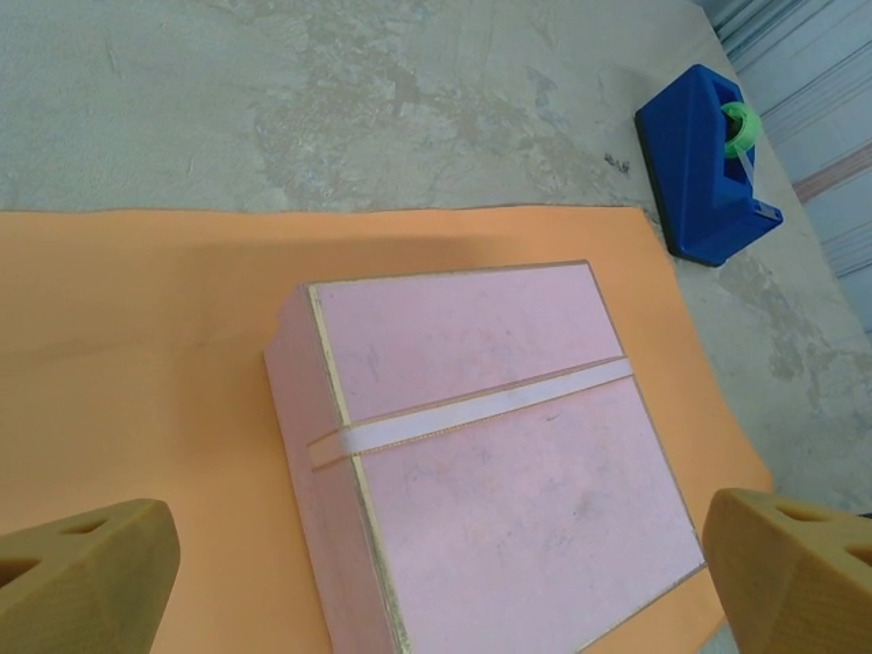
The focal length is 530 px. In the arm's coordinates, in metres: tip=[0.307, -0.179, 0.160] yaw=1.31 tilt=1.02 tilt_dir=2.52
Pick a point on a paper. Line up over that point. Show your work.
Paper: at (138, 326)
Going straight down, the gripper lands at: (251, 555)
Offset right in the image ≈ -0.059 m
Offset up in the image ≈ 0.085 m
Image right, in the arm's axes = (cos(yaw), sin(yaw)) = (cos(1.31), sin(1.31)) = (0.258, 0.966)
Image up, in the arm's axes = (-sin(yaw), cos(yaw)) = (-0.966, 0.258)
Move = offset right × image right + offset up × image up = -0.059 × (0.258, 0.966) + 0.085 × (-0.966, 0.258) = (-0.097, -0.035) m
New position = tip + move = (0.307, -0.179) + (-0.097, -0.035) = (0.210, -0.214) m
Distance to move = √((-0.097)² + (-0.035)²) = 0.103 m
Lined up already (within 0.02 m)? 0.103 ≥ 0.02, so no
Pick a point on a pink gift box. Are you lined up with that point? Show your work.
Pink gift box: at (488, 497)
Going straight down, the gripper lands at: (251, 555)
Offset right in the image ≈ 0.065 m
Offset up in the image ≈ 0.018 m
Image right, in the arm's axes = (cos(yaw), sin(yaw)) = (cos(1.31), sin(1.31)) = (0.258, 0.966)
Image up, in the arm's axes = (-sin(yaw), cos(yaw)) = (-0.966, 0.258)
Move = offset right × image right + offset up × image up = 0.065 × (0.258, 0.966) + 0.018 × (-0.966, 0.258) = (-0.001, 0.067) m
New position = tip + move = (0.307, -0.179) + (-0.001, 0.067) = (0.306, -0.112) m
Distance to move = √((-0.001)² + 0.067²) = 0.067 m
Lined up (within 0.02 m)? 0.067 ≥ 0.02, so no
